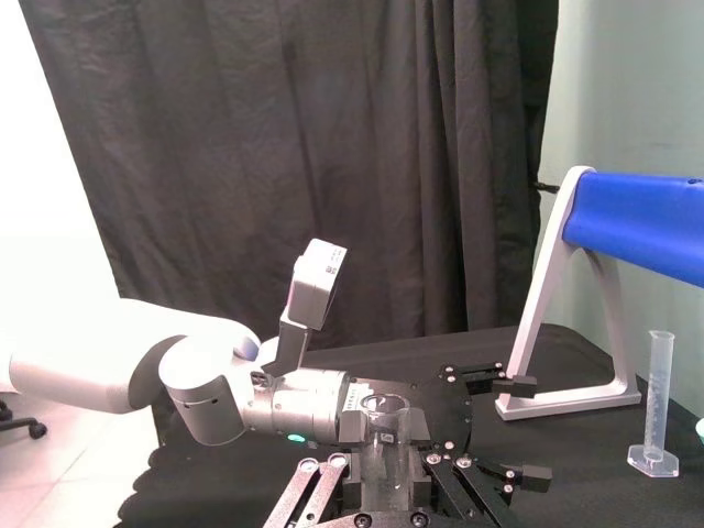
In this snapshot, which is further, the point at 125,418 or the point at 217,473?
the point at 125,418

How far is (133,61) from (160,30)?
4.37 inches

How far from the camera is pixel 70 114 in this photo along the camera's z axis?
119.8 cm

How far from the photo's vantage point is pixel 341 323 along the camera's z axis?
1.260 m

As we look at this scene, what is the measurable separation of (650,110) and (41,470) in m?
2.197

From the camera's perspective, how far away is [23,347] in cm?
35.9

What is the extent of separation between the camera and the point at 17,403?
2.118 m

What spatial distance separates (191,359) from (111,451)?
1.694 meters

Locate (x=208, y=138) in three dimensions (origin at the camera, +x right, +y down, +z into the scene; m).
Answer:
(-0.398, -0.358, 1.161)

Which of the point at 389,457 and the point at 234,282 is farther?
the point at 234,282

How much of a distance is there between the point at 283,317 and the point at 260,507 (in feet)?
0.786

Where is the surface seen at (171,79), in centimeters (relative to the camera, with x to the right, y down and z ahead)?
(-48.8, -50.4, 113.2)

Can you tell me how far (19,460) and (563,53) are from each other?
2.341 metres

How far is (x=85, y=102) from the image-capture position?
118.6 cm

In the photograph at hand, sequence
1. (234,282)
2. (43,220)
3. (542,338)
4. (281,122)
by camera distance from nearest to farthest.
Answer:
1. (542,338)
2. (281,122)
3. (234,282)
4. (43,220)

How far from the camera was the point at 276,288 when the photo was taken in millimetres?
1260

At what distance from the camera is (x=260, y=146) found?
1.145 meters

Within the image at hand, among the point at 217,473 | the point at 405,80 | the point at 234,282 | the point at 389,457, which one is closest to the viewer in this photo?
the point at 389,457

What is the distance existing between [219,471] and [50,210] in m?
1.373

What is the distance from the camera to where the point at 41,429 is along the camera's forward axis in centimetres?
182.7

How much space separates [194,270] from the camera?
1286 millimetres

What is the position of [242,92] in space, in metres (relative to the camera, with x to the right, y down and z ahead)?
(-0.293, -0.460, 1.112)

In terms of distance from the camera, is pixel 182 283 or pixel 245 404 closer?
pixel 245 404
